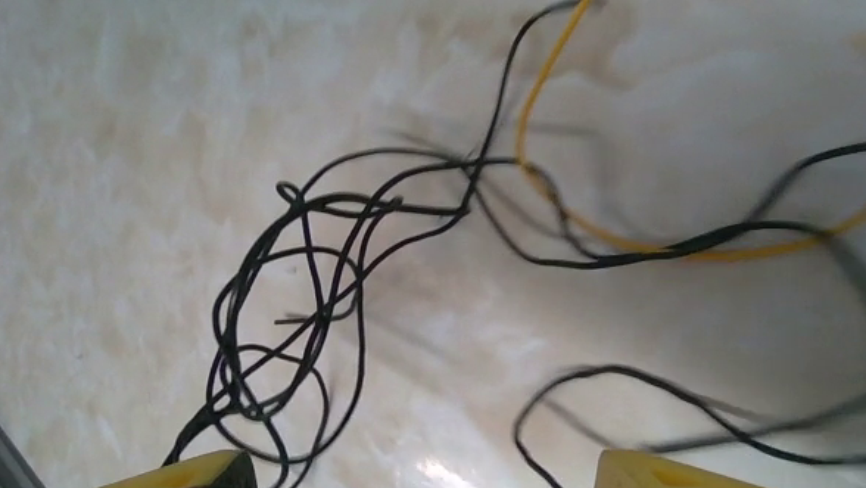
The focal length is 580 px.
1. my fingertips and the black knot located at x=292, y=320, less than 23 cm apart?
yes
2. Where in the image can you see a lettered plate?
not in this picture
